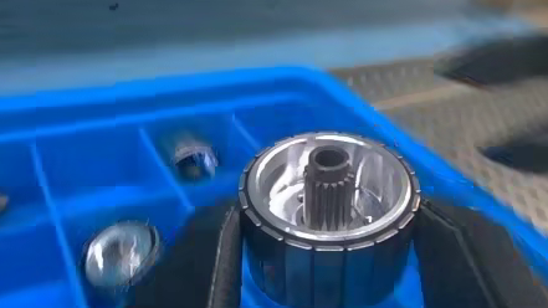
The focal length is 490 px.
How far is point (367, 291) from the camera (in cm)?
9.7
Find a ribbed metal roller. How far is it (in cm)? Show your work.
Pixel: (331, 198)
Opposite edges: (242, 222), (413, 222)
Size in the image = 413 − 242 = 171 px
Real size ≈ 3.3 cm
Depth = focal length × real size ÷ size in the image = 490 × 3.3 ÷ 171 = 9.5 cm
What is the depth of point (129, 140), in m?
0.256
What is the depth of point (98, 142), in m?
0.247
